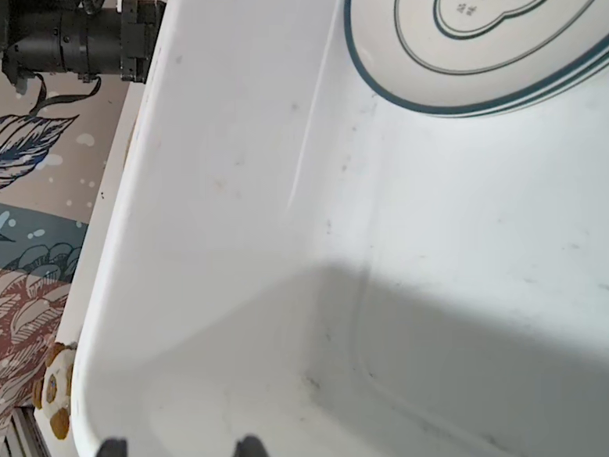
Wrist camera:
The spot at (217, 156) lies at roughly 30.7 cm from the camera.
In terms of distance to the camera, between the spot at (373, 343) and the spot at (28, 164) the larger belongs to the spot at (28, 164).
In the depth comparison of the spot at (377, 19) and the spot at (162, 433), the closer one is the spot at (162, 433).
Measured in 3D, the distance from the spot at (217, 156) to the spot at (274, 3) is 9.7 cm.
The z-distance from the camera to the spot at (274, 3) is 31.9 cm.
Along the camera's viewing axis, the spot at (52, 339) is 74.5 cm out.
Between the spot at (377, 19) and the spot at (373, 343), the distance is 18.2 cm.
